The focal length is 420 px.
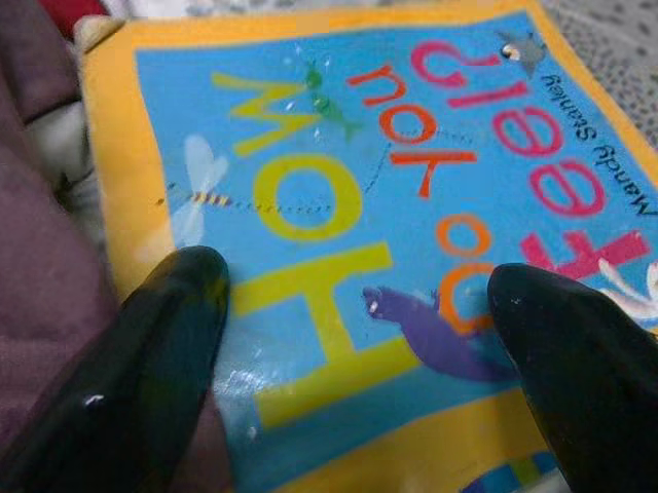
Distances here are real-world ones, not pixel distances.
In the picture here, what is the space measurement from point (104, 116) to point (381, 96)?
0.088 metres

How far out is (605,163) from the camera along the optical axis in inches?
5.74

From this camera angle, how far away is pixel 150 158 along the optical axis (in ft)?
0.386

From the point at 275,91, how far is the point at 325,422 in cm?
10.2

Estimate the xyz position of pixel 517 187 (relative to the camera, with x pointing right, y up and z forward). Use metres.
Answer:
(0.061, 0.018, 0.134)

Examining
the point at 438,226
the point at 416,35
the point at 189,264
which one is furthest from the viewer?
the point at 416,35

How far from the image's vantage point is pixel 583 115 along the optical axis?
15.7cm

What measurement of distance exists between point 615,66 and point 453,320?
153mm

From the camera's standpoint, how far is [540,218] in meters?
0.130

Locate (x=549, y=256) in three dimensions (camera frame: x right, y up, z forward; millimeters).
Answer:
(66, -4, 124)

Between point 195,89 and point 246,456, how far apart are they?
0.349 feet

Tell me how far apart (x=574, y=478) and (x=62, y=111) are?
150 mm

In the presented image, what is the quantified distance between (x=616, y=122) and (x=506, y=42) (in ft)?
0.175

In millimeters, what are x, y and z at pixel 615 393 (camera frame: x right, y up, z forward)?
(42, -22, 61)

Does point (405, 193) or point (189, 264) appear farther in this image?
point (405, 193)

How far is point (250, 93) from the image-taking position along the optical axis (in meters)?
0.136

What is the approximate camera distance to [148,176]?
0.115 meters

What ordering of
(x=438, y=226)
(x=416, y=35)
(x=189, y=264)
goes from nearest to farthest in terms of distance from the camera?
(x=189, y=264)
(x=438, y=226)
(x=416, y=35)

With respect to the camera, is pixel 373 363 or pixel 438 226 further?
pixel 438 226

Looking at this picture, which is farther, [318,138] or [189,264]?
[318,138]

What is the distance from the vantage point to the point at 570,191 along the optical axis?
13.7 centimetres

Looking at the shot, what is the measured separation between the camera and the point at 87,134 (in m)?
0.118

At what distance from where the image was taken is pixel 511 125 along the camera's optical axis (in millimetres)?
148
